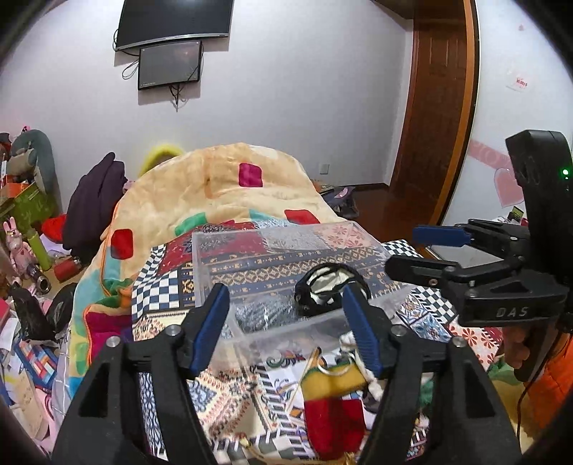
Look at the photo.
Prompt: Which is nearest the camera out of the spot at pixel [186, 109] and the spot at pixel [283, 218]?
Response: the spot at pixel [283, 218]

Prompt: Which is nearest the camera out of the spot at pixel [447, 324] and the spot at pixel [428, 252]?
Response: the spot at pixel [447, 324]

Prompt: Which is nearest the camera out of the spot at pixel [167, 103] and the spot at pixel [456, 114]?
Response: the spot at pixel [167, 103]

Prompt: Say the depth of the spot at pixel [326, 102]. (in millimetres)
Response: 1514 mm

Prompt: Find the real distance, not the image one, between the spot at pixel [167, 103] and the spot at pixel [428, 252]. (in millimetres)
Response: 1959 mm

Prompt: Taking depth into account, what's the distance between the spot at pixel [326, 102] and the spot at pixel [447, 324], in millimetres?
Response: 1715 mm

